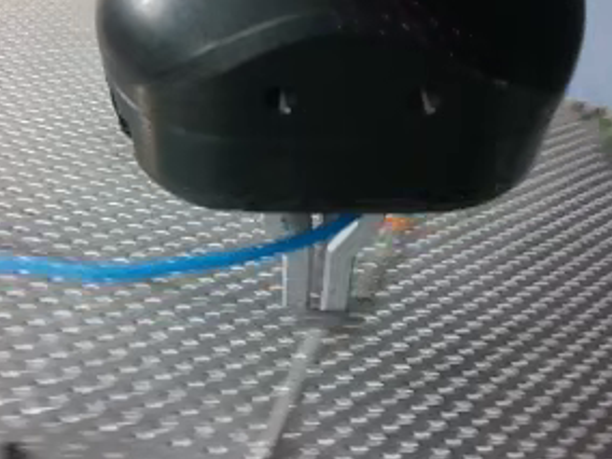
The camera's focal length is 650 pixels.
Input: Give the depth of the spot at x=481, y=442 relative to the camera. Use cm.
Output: 40.3 cm.
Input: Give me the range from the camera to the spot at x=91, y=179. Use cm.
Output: 49.6 cm.
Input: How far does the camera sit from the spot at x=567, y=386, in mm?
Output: 463 mm.
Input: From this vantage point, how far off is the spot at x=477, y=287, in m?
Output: 0.526 m.
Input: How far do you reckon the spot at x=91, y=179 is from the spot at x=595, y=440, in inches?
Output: 15.7 in.
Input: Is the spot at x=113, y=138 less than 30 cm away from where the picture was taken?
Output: No.
